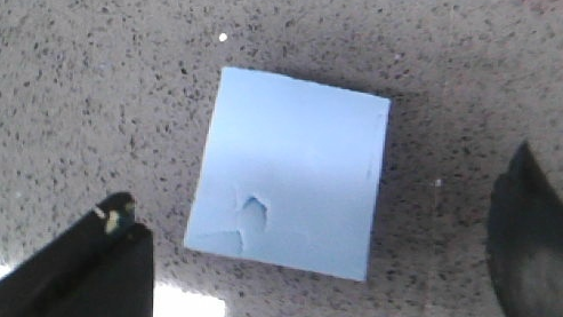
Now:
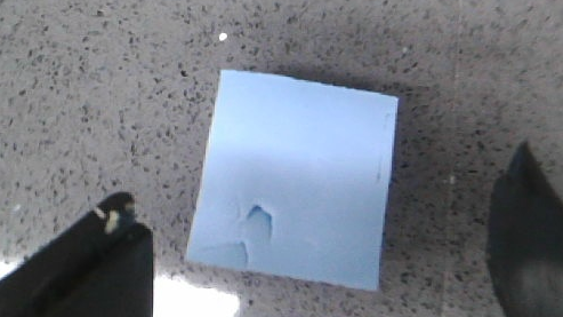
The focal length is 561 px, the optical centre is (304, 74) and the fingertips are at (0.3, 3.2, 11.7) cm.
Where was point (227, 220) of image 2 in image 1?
[224, 209]
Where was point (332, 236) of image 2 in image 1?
[324, 228]
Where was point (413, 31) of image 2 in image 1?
[406, 39]
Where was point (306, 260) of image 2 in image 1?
[298, 250]
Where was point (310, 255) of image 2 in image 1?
[302, 246]
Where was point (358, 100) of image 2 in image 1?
[351, 100]
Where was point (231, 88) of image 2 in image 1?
[231, 85]
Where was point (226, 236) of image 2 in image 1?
[222, 224]
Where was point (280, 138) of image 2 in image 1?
[277, 134]
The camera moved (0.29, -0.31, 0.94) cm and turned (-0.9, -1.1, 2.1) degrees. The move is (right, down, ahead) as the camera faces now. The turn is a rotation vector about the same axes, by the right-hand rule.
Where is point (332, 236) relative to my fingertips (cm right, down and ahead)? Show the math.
Same point in image 1: (324, 228)
Lens distortion: small
Without the rotation = (324, 228) rotated by (0.9, 1.1, -2.1) degrees = (340, 218)
Parallax in y = 218 − 236 = -18 px
Pixels from centre = 218 − 74 = 144 px
Depth = (focal length × move down − pixels from centre × move ahead) ÷ parallax = (561 × (-0.31) − 144 × 0.94) ÷ (-18) = (-173.91 − 135.36) ÷ (-18) = -309.27 ÷ (-18) = 17.2 cm
Right of the camera = (x − centre x) × depth ÷ focal length = (332 − 304) × 17.2 ÷ 561 = 0.9 cm
Down from the camera = (y − centre y) × depth ÷ focal length = (236 − 74) × 17.2 ÷ 561 = 5.0 cm
From the fingertips = (right, down, depth) − fingertips = (0.9, 5.0, 17.2) − (0.3, 3.2, 11.7) = (0.6, 1.8, 5.5) cm
Between the fingers? no
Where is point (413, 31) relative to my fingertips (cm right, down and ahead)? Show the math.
Same point in image 1: (406, 39)
Lens distortion: small
Without the rotation = (406, 39) rotated by (0.9, 1.1, -2.1) degrees = (416, 26)
Parallax in y = 26 − 31 = -5 px, too small to triangulate
Depth ≈ 25.4 cm
Right of the camera = (x − centre x) × depth ÷ focal length = (413 − 304) × 25.4 ÷ 561 = 4.9 cm
Down from the camera = (y − centre y) × depth ÷ focal length = (31 − 74) × 25.4 ÷ 561 = -1.9 cm
From the fingertips = (right, down, depth) − fingertips = (4.9, -1.9, 25.4) − (0.3, 3.2, 11.7) = (4.6, -5.1, 13.7) cm
Between the fingers? no
